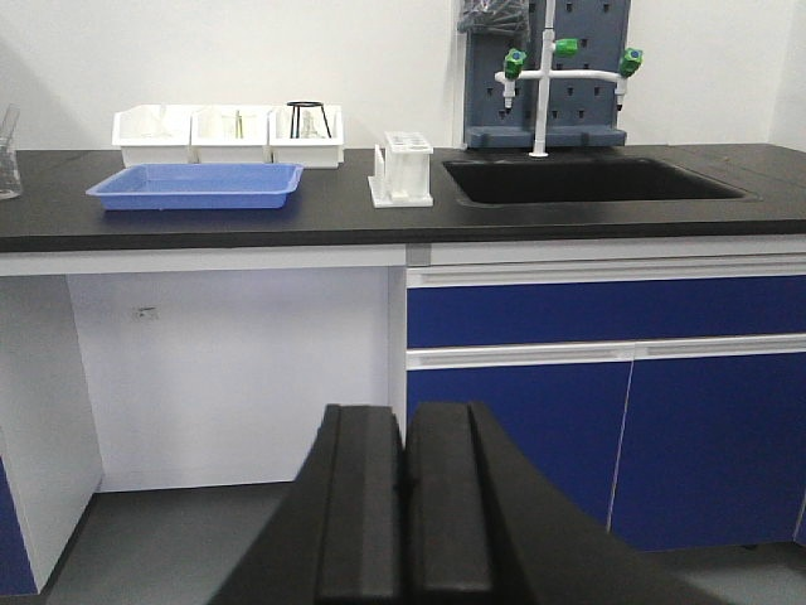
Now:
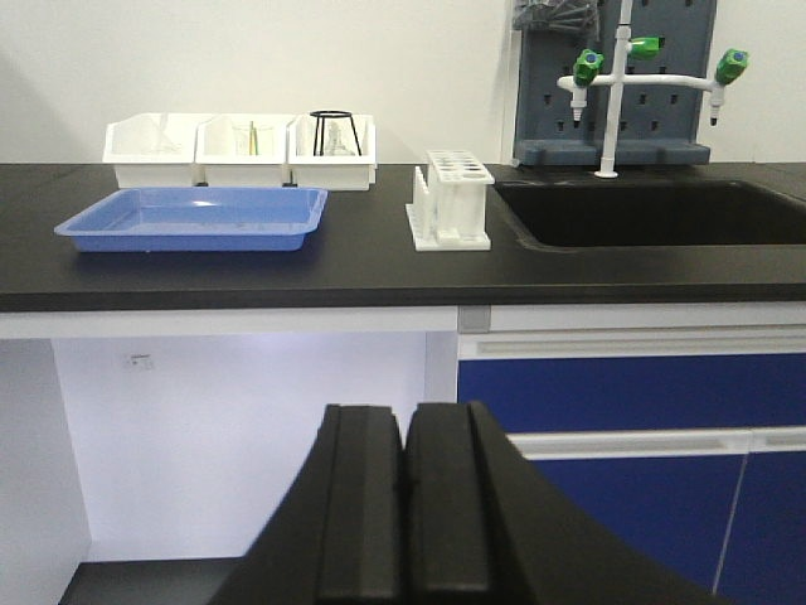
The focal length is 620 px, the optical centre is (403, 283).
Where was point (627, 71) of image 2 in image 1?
[555, 67]
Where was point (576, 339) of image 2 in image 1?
[496, 271]
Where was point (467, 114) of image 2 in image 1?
[423, 104]
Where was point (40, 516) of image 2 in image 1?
[63, 443]
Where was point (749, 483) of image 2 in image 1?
[636, 385]
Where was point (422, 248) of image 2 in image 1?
[379, 206]
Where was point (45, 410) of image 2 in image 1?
[67, 354]
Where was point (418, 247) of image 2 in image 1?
[376, 205]
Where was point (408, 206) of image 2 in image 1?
[370, 177]
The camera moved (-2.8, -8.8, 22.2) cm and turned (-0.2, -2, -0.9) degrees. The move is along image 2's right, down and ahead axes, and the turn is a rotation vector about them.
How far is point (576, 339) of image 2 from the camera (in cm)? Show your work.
Same point in image 1: (496, 271)
Lens distortion: small
Corrected for the turn = (496, 271) rotated by (0.2, 2, 0.9) degrees = (518, 270)
Shift in y = 270 − 339 = -69 px
Pixels from centre = 270 − 283 = -13 px
Depth = (focal length × move down − pixels from centre × move ahead) ÷ shift = (620 × (-8.8) − (-13) × 22.2) ÷ (-69) = (-5456 − (-288.6)) ÷ (-69) = -5167.4 ÷ (-69) = 74.9 cm
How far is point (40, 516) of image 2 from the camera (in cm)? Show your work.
Same point in image 1: (63, 443)
Lens distortion: small
Corrected for the turn = (63, 443) rotated by (0.2, 2, 0.9) degrees = (89, 433)
Shift in y = 433 − 516 = -83 px
Pixels from centre = 433 − 283 = 150 px
Depth = (focal length × move down − pixels from centre × move ahead) ÷ shift = (620 × (-8.8) − 150 × 22.2) ÷ (-83) = (-5456 − 3330) ÷ (-83) = -8786 ÷ (-83) = 105.9 cm
